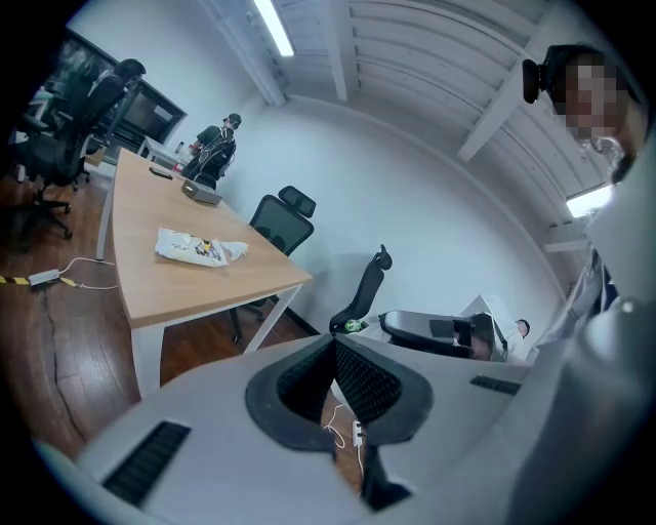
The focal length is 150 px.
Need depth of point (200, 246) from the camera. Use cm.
roughly 31 cm
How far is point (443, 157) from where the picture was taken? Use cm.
roughly 139 cm
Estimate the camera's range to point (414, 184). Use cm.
roughly 154 cm
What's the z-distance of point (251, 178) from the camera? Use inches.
roughly 76 in
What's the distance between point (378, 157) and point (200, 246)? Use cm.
roughly 200 cm
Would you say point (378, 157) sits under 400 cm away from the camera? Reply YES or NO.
YES
